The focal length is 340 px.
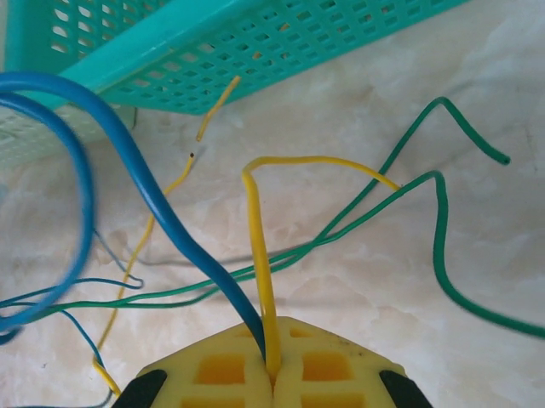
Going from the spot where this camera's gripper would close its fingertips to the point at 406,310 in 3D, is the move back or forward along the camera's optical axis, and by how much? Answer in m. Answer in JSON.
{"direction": "forward", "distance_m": 0.066}

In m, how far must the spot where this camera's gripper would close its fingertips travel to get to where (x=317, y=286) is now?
0.092

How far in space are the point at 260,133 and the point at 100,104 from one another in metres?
0.167

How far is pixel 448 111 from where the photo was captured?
0.164 m

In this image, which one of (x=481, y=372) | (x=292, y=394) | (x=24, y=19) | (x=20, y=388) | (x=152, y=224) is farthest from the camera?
(x=20, y=388)

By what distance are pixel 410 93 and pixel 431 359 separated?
131mm

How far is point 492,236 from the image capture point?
0.148 metres

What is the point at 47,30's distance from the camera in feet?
0.585

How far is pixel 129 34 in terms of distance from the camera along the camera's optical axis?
0.402ft

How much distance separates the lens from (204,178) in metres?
0.233

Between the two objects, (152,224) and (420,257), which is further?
(152,224)

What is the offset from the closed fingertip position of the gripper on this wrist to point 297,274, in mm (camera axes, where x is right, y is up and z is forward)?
(13, -2, 96)

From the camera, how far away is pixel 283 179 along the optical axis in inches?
7.98

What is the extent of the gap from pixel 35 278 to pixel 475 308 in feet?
1.176

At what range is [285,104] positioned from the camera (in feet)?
0.689

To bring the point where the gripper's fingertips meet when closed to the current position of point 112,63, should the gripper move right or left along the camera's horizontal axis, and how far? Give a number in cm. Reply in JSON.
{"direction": "left", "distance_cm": 6.2}

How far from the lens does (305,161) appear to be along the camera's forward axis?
197 mm

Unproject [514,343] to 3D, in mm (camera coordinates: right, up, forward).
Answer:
(101, -57, 138)

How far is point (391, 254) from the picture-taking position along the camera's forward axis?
0.167m

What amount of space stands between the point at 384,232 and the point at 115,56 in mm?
143

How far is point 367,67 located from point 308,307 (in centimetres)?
13.8

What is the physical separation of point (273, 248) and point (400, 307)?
76mm

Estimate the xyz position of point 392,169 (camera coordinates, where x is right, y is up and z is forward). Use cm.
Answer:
(6.2, 2.0, 17.3)

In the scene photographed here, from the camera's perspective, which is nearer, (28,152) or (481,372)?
(481,372)

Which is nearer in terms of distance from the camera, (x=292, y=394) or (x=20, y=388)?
(x=292, y=394)

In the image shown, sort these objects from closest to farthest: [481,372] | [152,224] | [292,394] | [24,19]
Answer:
[292,394] → [481,372] → [24,19] → [152,224]

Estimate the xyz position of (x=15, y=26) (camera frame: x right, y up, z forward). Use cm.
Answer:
(-13.1, 9.3, 17.0)
